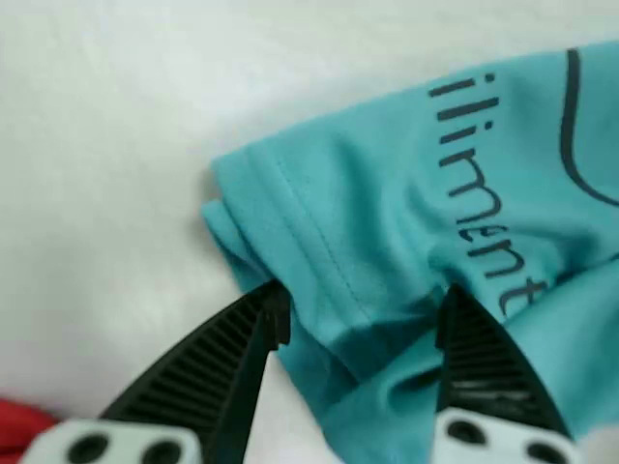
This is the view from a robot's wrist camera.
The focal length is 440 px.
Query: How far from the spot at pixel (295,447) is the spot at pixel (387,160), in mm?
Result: 119
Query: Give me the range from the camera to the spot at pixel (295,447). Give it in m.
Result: 0.173
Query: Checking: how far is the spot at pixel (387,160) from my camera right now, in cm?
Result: 12.5
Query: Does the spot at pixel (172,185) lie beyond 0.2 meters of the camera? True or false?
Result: false
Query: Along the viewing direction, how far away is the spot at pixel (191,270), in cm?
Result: 15.1
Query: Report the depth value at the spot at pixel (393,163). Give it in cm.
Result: 12.5
